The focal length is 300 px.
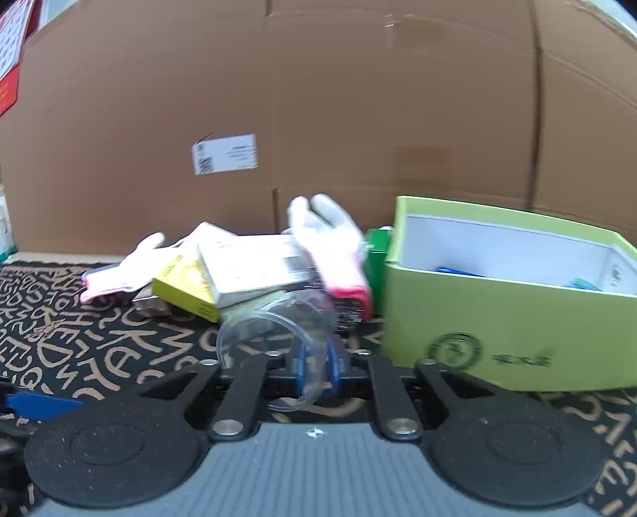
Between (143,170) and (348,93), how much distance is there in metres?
0.287

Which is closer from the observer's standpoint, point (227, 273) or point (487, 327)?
point (487, 327)

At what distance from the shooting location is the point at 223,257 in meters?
0.254

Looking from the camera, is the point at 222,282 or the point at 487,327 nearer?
the point at 487,327

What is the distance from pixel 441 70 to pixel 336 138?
15.7cm

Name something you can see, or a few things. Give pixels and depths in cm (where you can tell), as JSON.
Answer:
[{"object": "clear plastic cup", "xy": [275, 341]}, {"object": "open green box", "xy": [513, 302], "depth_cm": 14.0}]

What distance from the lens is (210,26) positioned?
25.2 cm

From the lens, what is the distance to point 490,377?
167 millimetres

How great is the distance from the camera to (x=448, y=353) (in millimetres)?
168

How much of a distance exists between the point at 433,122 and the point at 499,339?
0.856 ft

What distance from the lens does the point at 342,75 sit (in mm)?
281

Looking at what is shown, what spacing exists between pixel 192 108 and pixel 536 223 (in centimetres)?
42.0

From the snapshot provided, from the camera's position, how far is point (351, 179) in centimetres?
33.7

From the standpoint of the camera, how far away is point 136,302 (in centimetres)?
24.7

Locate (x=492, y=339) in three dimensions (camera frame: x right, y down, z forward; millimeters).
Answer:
(106, 42, 155)

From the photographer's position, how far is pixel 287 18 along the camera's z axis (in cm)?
24.7

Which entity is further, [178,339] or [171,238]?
[171,238]

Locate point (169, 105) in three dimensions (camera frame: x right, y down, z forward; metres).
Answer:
(-0.190, -0.210, 0.300)
